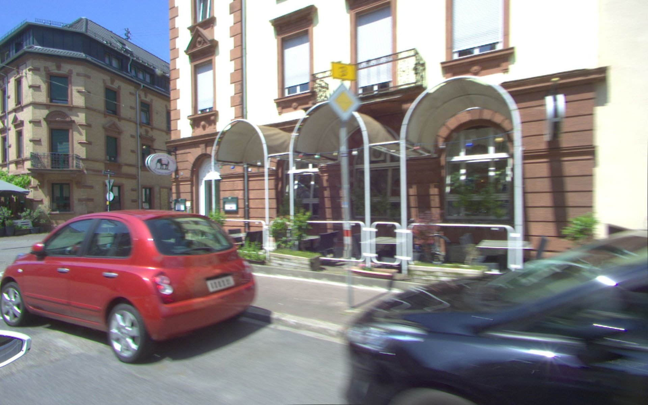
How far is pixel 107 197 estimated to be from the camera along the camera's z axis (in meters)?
24.0

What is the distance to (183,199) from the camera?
44.0ft

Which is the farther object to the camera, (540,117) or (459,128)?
(459,128)

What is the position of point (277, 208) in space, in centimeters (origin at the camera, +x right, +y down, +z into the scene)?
(-158, 0, 1127)

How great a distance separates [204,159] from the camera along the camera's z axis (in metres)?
13.3

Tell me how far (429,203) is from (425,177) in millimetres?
649

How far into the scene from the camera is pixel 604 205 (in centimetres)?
686

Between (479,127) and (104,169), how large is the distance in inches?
981

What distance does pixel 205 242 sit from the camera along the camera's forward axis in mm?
4241

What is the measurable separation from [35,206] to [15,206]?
357 centimetres

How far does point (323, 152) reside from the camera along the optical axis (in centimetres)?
882

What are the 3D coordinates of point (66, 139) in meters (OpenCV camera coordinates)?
(-17.23, -4.46, 22.18)

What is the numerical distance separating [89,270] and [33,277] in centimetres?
125

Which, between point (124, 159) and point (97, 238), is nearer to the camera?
point (97, 238)

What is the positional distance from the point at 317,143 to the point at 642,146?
266 inches

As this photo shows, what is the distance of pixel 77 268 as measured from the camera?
147 inches

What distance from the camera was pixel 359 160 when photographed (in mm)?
10376

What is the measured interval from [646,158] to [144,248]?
8.89m

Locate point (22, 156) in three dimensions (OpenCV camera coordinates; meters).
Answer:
(-20.86, -3.47, 22.91)

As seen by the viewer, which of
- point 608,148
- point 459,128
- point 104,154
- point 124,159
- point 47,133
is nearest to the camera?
point 608,148

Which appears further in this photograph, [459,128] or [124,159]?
[124,159]

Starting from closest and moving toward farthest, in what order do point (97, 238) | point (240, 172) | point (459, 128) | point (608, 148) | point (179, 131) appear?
point (97, 238), point (608, 148), point (459, 128), point (240, 172), point (179, 131)

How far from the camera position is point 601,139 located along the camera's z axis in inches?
271
